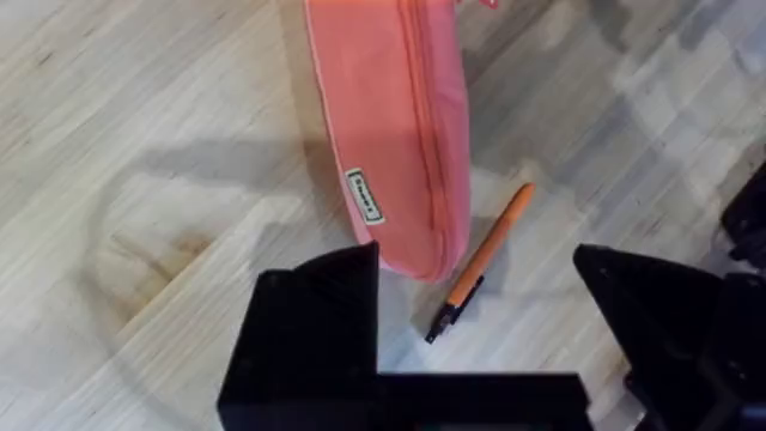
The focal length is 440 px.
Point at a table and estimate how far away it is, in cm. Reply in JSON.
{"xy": [143, 108], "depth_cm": 27.7}
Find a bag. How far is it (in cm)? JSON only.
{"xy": [389, 132], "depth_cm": 24.2}
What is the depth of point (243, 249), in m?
0.29
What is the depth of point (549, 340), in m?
0.35
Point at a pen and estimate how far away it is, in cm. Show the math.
Location: (481, 260)
Edge pixels: (428, 341), (534, 183)
Size in the image = √((534 - 428)² + (341 - 183)²) = 190 px
True size ≈ 14.6 cm
Distance = focal length × true size / size in the image = 440 × 14.6 / 190 = 33.8 cm
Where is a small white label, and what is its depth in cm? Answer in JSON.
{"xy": [364, 196], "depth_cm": 27.0}
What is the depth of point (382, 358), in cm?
31.8
